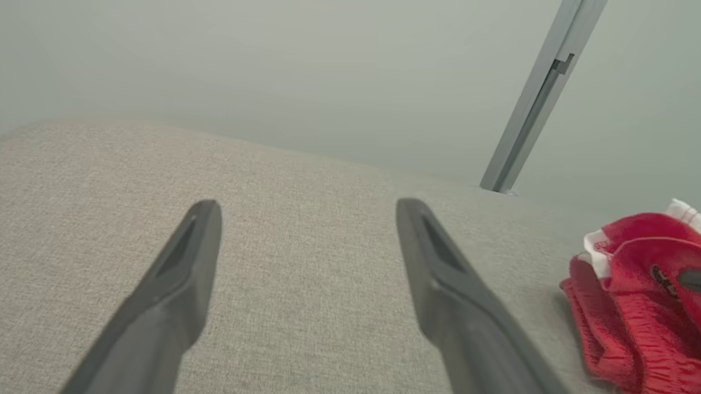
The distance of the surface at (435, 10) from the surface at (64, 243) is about 61 centimetres.
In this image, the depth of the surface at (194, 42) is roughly 68 centimetres.
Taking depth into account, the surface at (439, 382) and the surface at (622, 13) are 71 centimetres apart.
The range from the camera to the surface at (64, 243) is 27 centimetres.
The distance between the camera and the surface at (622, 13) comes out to 70 centimetres.
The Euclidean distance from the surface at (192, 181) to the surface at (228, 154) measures 7 centimetres.
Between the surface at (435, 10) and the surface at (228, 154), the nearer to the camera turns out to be the surface at (228, 154).
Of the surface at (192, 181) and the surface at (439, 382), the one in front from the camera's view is the surface at (439, 382).
